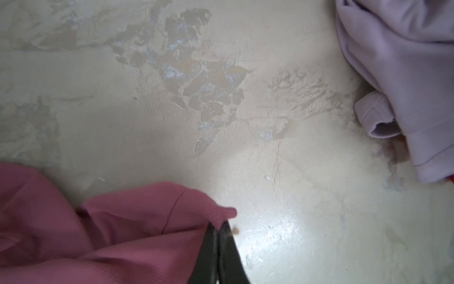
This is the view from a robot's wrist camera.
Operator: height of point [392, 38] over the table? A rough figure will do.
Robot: 5 cm.
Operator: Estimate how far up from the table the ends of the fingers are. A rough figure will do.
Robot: 9 cm.
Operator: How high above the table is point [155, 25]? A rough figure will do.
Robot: 0 cm.
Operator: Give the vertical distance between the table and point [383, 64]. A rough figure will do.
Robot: 4 cm.
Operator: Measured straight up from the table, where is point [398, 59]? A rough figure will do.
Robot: 5 cm.
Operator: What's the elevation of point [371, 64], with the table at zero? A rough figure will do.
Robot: 4 cm.
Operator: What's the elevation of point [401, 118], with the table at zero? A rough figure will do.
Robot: 5 cm.
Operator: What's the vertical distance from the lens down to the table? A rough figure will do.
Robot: 19 cm.
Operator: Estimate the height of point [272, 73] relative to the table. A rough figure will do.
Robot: 0 cm.
